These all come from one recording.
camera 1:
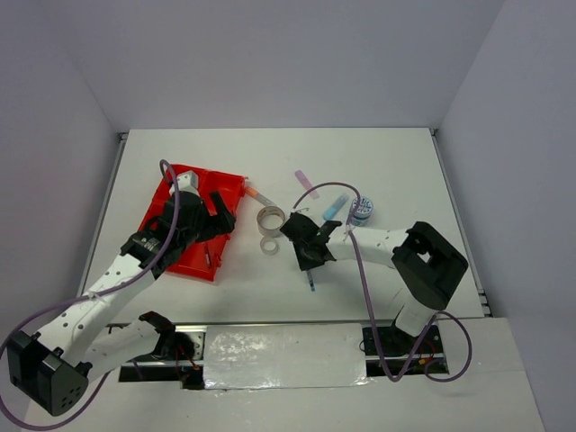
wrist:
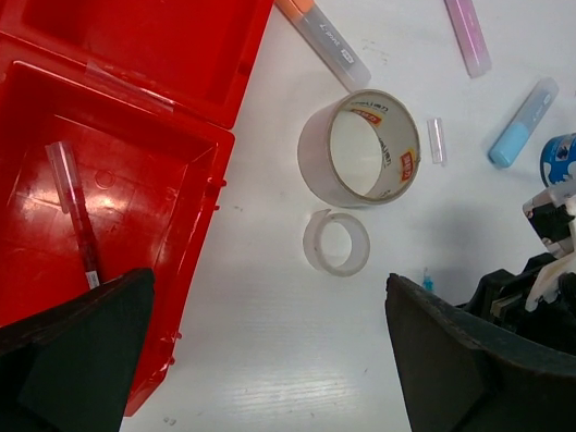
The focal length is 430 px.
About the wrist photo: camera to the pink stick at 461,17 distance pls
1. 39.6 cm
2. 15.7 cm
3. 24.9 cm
1

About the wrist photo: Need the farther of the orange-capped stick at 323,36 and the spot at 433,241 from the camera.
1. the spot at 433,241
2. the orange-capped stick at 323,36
1

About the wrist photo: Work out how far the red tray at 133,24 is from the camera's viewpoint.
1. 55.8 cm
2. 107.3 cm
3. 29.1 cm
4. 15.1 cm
3

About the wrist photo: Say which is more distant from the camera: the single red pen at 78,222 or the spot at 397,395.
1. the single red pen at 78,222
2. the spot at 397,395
2

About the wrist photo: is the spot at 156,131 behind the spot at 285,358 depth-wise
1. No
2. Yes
1

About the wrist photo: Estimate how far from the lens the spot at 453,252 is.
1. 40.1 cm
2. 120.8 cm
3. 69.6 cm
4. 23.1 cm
1

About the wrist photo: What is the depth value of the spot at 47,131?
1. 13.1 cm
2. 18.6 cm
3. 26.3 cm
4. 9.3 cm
3

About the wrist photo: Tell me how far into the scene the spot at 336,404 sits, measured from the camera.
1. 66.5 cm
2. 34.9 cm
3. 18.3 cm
2

